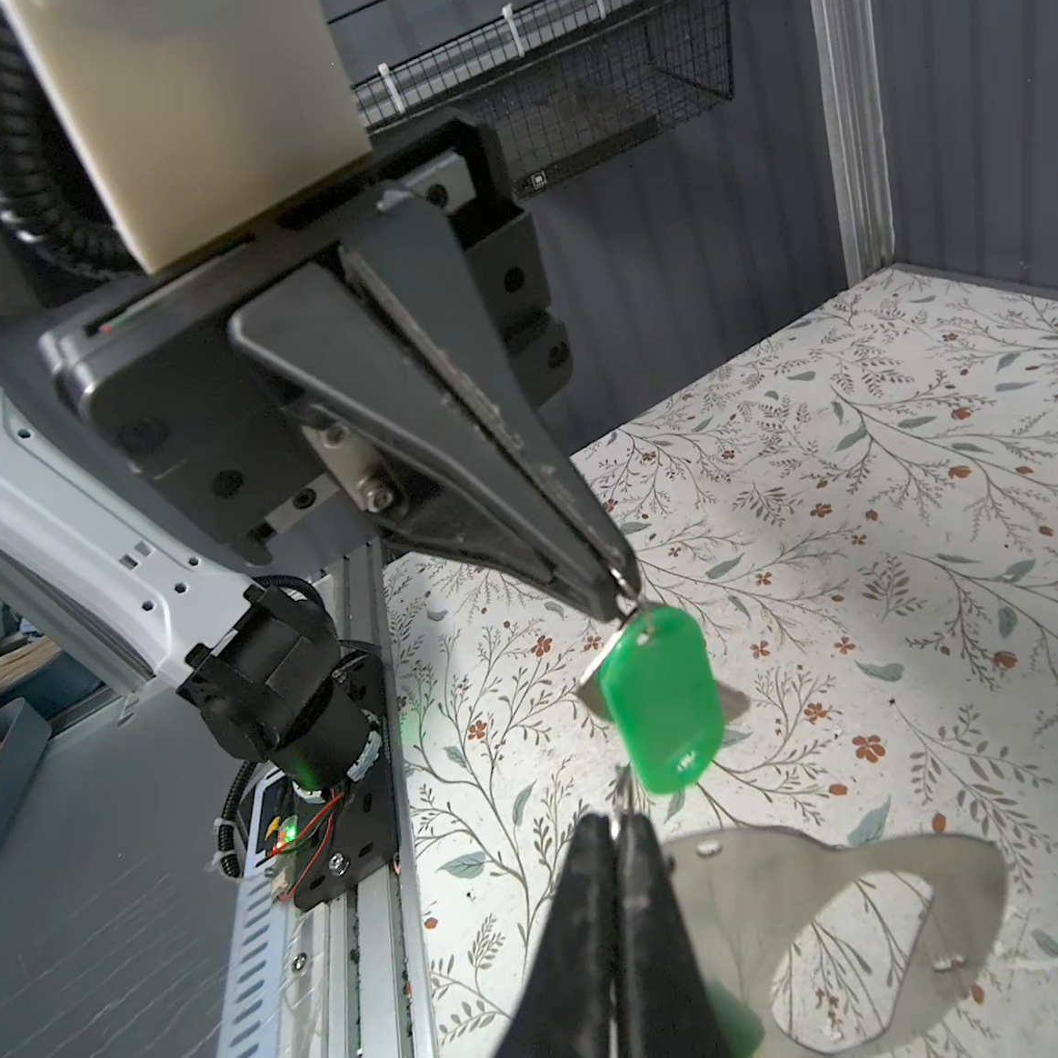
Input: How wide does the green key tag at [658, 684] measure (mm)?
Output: About 21 millimetres.
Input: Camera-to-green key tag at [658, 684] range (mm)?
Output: About 110 millimetres.
